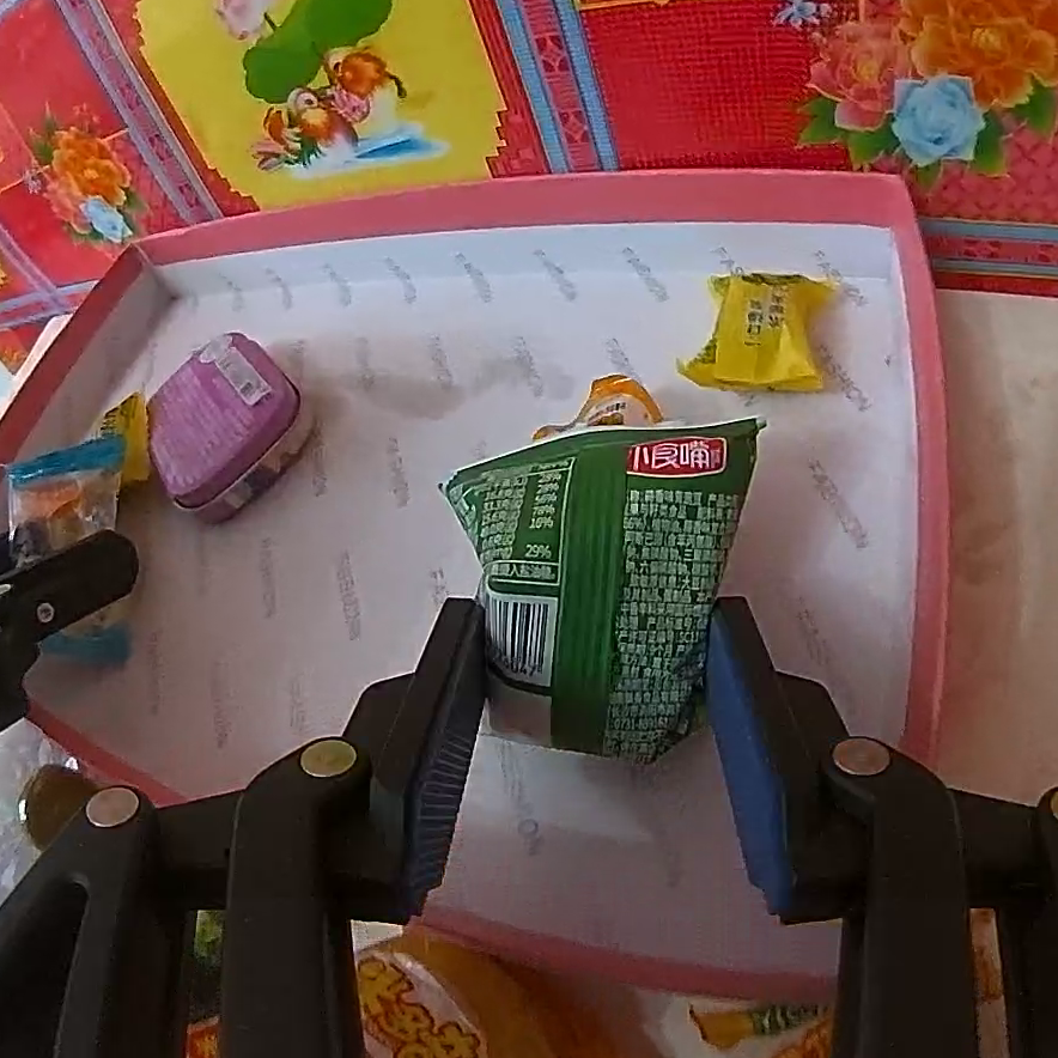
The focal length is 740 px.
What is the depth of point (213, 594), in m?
0.17
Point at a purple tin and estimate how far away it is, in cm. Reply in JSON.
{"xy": [229, 417], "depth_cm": 17.9}
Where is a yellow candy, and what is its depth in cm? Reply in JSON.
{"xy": [761, 341], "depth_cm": 15.8}
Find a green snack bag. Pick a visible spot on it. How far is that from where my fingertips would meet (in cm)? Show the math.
Where the fingertips would meet: at (608, 630), depth ≈ 12.9 cm
Green snack bag: at (601, 535), depth ≈ 11.0 cm
Forward = object depth - fingertip depth = 11.0 - 12.9 = -1.9 cm
Right of the fingertips ≈ -0.1 cm
Down from the fingertips ≈ -2.0 cm
Total distance = √(forward² + right² + down²) = √((-1.9)² + (-0.1)² + (-2.0)²) = 2.8 cm
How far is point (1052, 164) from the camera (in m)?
0.15
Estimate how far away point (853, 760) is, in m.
0.07
